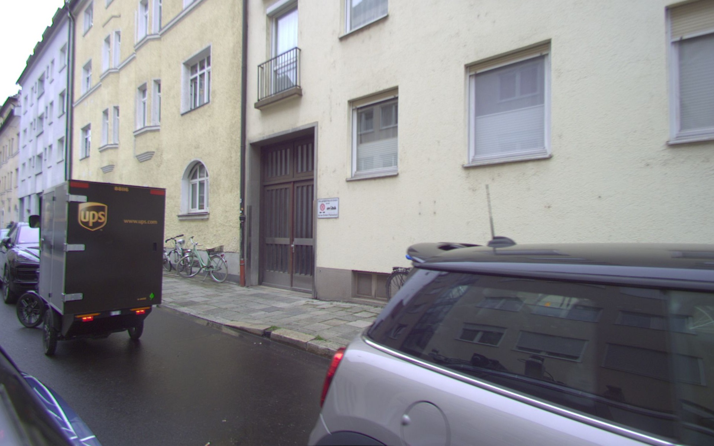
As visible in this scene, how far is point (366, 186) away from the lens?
6.89 m

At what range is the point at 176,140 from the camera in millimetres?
12160

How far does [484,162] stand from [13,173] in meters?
44.9

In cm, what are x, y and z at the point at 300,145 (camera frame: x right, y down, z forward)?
(-120, -174, 874)

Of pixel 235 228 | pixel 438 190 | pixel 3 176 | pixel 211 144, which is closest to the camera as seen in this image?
pixel 438 190

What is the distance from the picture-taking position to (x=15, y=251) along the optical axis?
7.32m

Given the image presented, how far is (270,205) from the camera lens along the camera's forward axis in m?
9.55

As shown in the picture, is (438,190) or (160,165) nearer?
(438,190)

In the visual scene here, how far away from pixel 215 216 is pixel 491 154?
771 cm

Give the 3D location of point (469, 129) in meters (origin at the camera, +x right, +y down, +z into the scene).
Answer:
(1.82, -1.38, 5.73)

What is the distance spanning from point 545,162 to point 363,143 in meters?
3.39

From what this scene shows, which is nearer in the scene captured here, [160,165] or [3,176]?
[160,165]

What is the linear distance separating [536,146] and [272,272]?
259 inches

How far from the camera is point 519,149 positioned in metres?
5.24

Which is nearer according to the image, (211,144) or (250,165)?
(250,165)

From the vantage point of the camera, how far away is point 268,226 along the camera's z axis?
31.5 feet

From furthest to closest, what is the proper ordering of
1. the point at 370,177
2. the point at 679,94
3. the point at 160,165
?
the point at 160,165
the point at 370,177
the point at 679,94

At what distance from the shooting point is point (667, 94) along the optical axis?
4.11 meters

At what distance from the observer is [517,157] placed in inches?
203

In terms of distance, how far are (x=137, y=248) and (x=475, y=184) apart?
4.57 m

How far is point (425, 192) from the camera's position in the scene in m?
6.05

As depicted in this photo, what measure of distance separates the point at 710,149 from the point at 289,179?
7.27m

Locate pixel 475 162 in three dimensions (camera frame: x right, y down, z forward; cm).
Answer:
(186, -86, 555)
